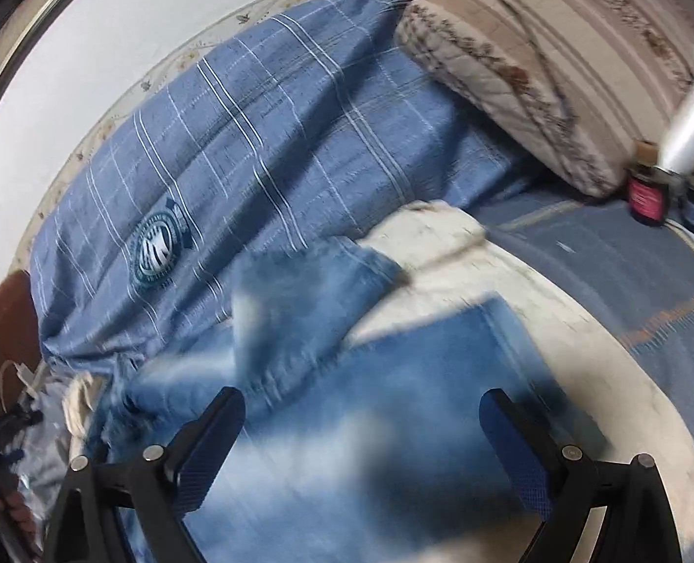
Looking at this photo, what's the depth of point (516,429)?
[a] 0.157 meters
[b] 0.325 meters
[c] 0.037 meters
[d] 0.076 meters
[d] 0.076 meters
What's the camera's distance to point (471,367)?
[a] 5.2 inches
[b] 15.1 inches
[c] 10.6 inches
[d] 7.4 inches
[d] 7.4 inches
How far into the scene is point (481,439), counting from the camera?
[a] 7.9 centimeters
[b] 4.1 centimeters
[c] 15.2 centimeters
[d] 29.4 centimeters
[c] 15.2 centimeters
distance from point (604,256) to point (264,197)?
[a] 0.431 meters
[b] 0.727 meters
[a] 0.431 meters
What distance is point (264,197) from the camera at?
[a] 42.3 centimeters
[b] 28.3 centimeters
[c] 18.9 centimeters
[a] 42.3 centimeters
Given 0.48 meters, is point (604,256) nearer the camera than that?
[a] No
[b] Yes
[b] Yes
